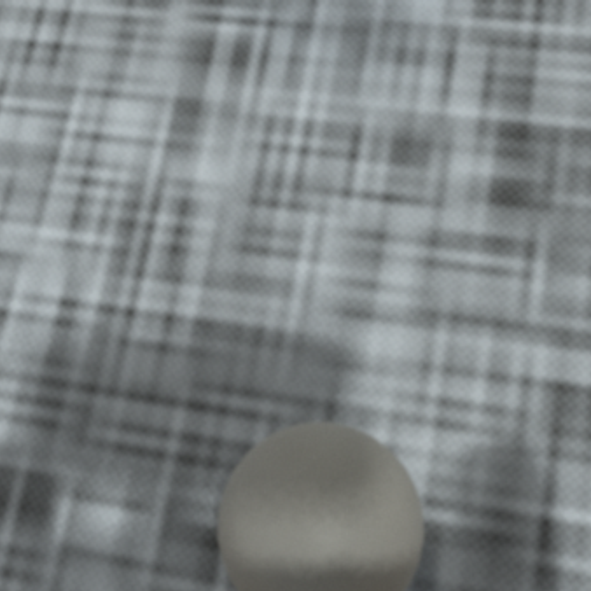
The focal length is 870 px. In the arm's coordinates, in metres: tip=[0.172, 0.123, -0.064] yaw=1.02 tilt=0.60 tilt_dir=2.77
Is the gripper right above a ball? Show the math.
Ball: at (320, 528)
Where the gripper would land if it went straight down: (322, 530)
Offset right in the image ≈ -0.001 m
Offset up in the image ≈ 0.001 m
Image right, in the arm's axes = (cos(yaw), sin(yaw)) = (cos(1.02), sin(1.02)) = (0.523, 0.852)
Image up, in the arm's axes = (-sin(yaw), cos(yaw)) = (-0.852, 0.523)
Move = offset right * image right + offset up * image up = -0.001 * (0.523, 0.852) + 0.001 * (-0.852, 0.523) = (-0.001, 0.000) m
New position = tip + move = (0.172, 0.123) + (-0.001, 0.000) = (0.171, 0.123) m
Distance to move = sqrt((-0.001)^2 + 0.000^2) = 0.001 m
Lined up (within 0.02 m)? 0.001 < 0.02, so yes
